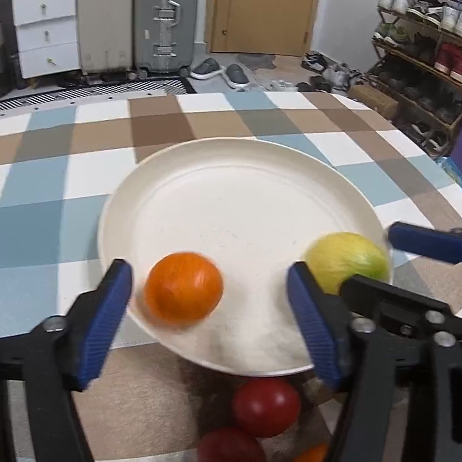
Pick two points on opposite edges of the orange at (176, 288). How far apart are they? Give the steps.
True size ~ 4.3 cm
Endpoints: (149, 272), (213, 310)
Size in pixels = sqrt((213 - 149)**2 + (310 - 272)**2) = 74 px
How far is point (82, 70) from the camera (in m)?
1.637
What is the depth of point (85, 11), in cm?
139.0
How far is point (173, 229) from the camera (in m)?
0.232
